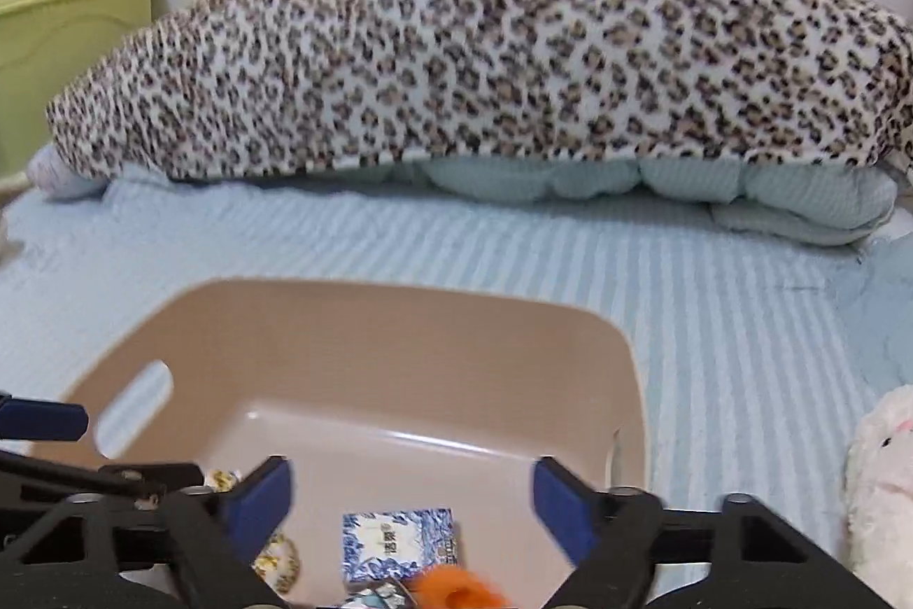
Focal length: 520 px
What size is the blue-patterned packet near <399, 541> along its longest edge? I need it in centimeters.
Roughly 6.5 centimeters.
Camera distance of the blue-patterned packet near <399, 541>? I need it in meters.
Roughly 0.278 meters.
